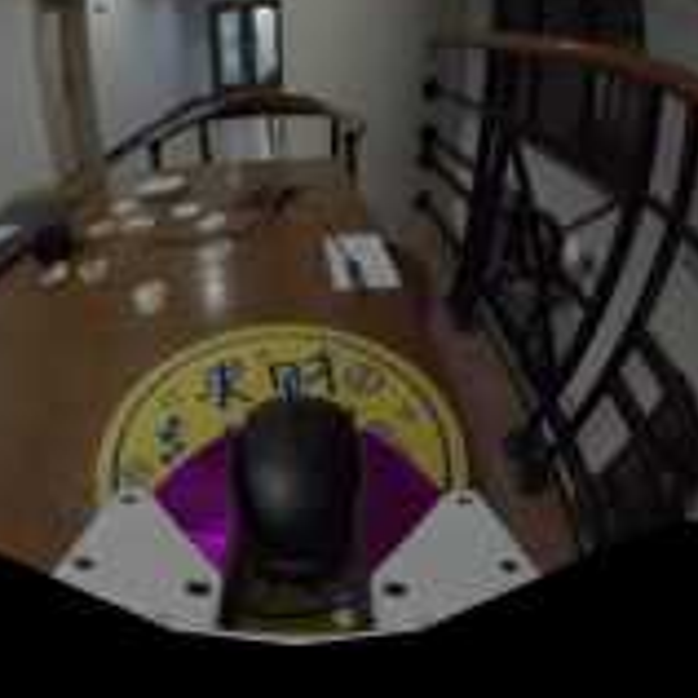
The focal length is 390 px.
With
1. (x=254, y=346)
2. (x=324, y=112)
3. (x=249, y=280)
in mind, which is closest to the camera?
(x=254, y=346)

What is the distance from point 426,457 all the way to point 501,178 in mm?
924

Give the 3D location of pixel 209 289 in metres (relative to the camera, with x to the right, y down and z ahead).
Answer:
(-0.125, -0.053, 0.332)

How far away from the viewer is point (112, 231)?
1.345ft

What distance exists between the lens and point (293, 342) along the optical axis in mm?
285

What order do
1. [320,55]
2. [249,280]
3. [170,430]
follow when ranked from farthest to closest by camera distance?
[320,55]
[249,280]
[170,430]

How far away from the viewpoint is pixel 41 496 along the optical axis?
6.52 inches

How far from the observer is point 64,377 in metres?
0.237

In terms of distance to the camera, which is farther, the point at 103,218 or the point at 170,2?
the point at 170,2

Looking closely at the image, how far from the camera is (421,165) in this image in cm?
141.7

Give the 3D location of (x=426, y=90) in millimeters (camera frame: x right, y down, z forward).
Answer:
(328, -952, 1204)

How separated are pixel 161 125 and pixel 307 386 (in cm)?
555.4

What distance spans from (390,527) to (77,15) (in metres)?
4.060

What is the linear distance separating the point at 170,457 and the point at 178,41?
6.594 metres

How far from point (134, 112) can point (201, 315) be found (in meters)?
4.705

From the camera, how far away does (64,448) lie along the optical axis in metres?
0.195

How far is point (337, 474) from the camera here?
12.9 centimetres

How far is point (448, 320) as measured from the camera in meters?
1.234

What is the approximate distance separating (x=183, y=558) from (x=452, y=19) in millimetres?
1725

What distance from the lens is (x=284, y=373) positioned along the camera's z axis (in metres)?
0.262

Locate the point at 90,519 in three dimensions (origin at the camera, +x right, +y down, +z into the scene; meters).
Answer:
(-0.139, 0.104, 0.166)

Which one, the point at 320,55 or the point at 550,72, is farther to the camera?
the point at 550,72

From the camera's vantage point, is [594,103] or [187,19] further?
[187,19]
